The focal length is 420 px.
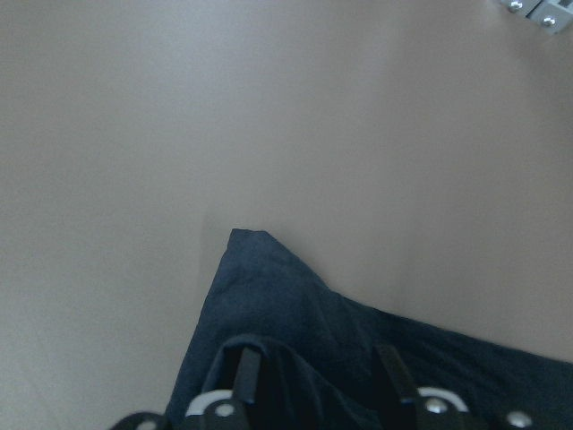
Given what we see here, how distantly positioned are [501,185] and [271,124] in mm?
170

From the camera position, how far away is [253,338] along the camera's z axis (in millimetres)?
155

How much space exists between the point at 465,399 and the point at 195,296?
0.518ft

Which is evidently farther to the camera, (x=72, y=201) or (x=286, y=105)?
(x=286, y=105)

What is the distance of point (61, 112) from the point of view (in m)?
0.272

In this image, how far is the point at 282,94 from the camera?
0.309 meters

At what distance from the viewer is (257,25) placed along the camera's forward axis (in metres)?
0.337

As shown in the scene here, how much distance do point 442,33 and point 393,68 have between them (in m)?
0.066

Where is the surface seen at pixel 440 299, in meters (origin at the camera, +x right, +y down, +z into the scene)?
(0.094, 0.050, 0.254)

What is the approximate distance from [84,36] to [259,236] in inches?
8.10

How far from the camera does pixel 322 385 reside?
0.630 feet

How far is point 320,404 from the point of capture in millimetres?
188

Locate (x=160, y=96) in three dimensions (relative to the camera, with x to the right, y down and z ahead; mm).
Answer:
(-89, -85, 292)

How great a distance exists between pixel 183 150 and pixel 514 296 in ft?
0.763

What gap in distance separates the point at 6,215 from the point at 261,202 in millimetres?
146

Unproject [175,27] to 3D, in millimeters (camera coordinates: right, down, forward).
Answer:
(-87, -148, 325)

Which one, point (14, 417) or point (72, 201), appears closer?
point (14, 417)

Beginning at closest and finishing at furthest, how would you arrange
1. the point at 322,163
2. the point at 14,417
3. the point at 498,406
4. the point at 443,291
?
the point at 14,417, the point at 498,406, the point at 443,291, the point at 322,163

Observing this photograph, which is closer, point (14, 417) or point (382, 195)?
point (14, 417)

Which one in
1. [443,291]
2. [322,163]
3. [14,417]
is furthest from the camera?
[322,163]

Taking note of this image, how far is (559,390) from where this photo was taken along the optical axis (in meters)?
0.236

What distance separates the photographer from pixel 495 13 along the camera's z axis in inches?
14.67

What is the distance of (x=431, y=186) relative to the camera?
28.9 cm
